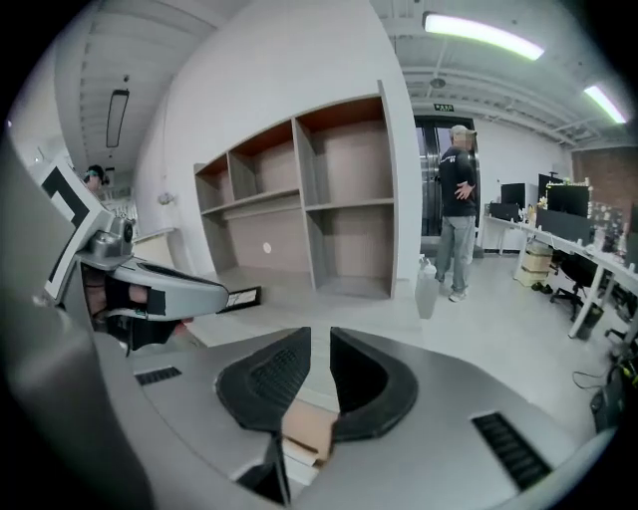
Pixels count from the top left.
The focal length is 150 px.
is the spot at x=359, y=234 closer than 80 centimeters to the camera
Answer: yes
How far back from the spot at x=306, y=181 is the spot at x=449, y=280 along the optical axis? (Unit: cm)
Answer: by 116 centimeters
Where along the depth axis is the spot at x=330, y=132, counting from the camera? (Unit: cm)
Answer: Around 44 centimeters.
